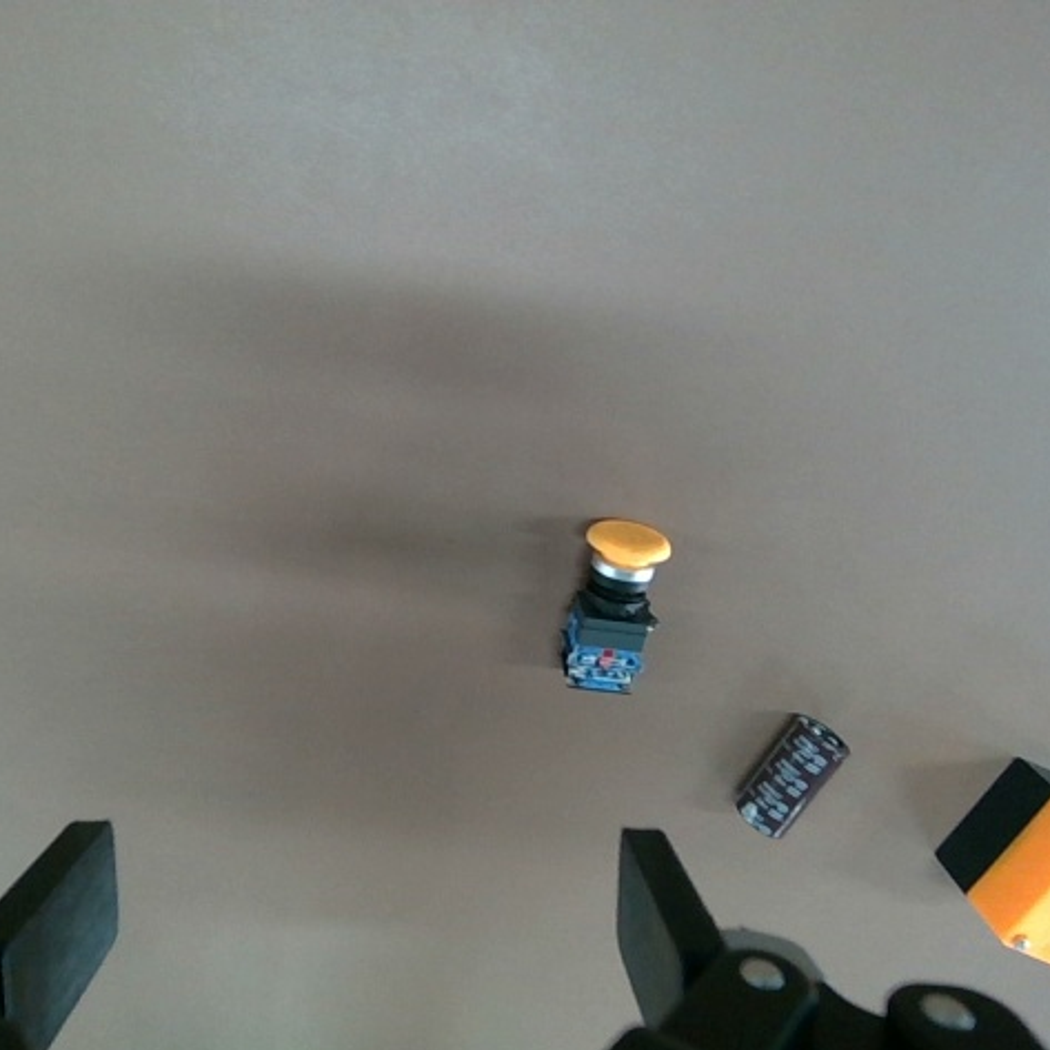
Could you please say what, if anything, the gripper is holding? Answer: The gripper isn't holding anything.
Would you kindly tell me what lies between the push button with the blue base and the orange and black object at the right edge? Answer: A dark cylinder with pale printing
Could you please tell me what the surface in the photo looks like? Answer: A plain, smooth greyish surface
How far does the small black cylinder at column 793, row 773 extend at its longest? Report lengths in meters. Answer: about 0.065 meters
